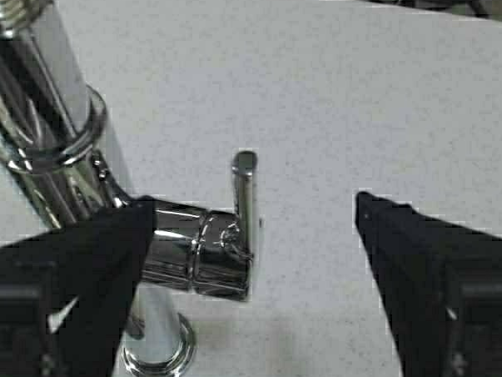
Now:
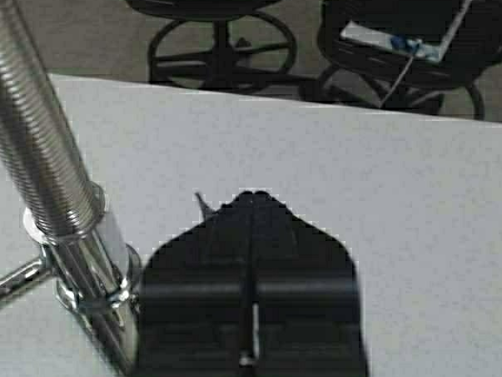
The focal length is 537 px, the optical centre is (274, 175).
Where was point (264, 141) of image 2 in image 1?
[259, 32]
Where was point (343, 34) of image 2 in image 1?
out of view
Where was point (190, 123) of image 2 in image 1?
[176, 9]
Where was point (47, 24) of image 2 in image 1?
out of view
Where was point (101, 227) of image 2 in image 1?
[39, 27]
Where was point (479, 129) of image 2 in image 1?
[499, 30]
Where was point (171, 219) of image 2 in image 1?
[152, 113]
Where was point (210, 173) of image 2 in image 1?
[197, 65]
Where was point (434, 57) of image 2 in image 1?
out of view
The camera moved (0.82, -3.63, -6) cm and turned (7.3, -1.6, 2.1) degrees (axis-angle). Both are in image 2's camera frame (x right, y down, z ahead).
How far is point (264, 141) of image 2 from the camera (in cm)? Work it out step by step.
Same point in image 1: (259, 32)
Lens distortion: small
With the camera's turn undone = (259, 32) rotated by (-7.3, 1.6, -2.1) degrees = (270, 104)
Disparity in y = 104 - 141 = -37 px
Pixels from centre = 104 - 175 = -71 px
Depth = (focal length * move down - pixels from centre * move ahead) / disparity = (537 * (-3.63) - (-71) * (-6)) / (-37) = (-1949.31 - 426) / (-37) = -2375.31 / (-37) = 64.2 cm
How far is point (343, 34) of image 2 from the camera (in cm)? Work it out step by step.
Same point in image 1: out of view, so can't triangulate
Depth ≈ 125.6 cm
